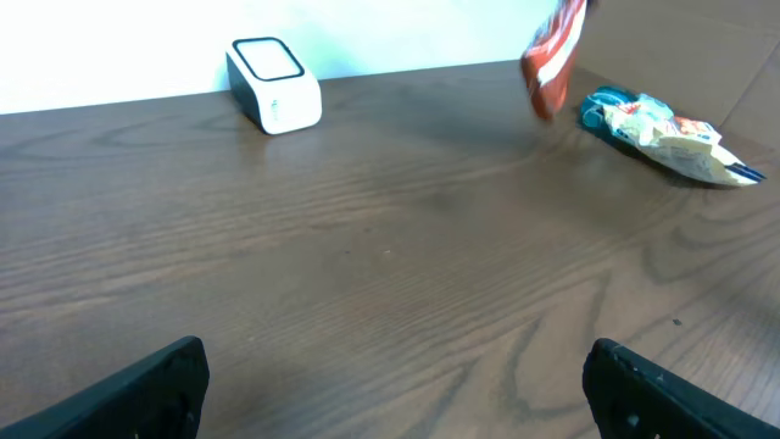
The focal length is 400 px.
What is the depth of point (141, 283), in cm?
31.2
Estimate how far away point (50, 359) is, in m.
0.257
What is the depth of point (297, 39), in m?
0.615
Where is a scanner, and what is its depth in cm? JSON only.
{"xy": [274, 84], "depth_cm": 48.7}
